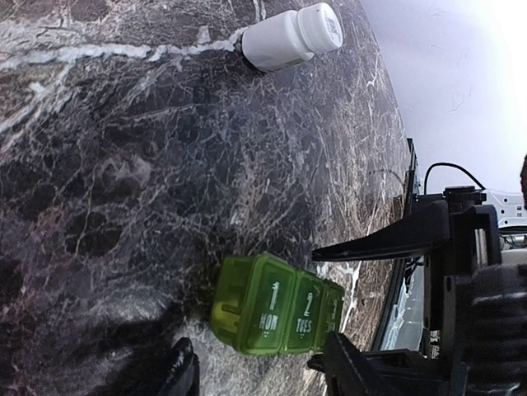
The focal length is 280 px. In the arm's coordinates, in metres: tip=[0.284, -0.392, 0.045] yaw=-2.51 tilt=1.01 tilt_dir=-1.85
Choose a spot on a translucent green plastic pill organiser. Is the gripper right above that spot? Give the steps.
Translucent green plastic pill organiser: at (273, 308)
Where the gripper would land: (248, 344)
Gap right in the picture ≈ 0.014 m
Gap up in the picture ≈ 0.011 m
Picture right, in the arm's axes = (cos(yaw), sin(yaw)) = (cos(-2.51), sin(-2.51)) = (-0.807, -0.590)
Picture up, in the arm's axes = (-sin(yaw), cos(yaw)) = (0.590, -0.807)
Move = gap right * picture right + gap up * picture up = 0.014 * (-0.807, -0.590) + 0.011 * (0.590, -0.807) = (-0.005, -0.017) m
Goal = tip + move = (0.284, -0.392) + (-0.005, -0.017) = (0.279, -0.409) m
Length of the move = sqrt((-0.005)^2 + (-0.017)^2) = 0.018 m
Lined up (within 0.02 m)? 0.018 < 0.02, so yes
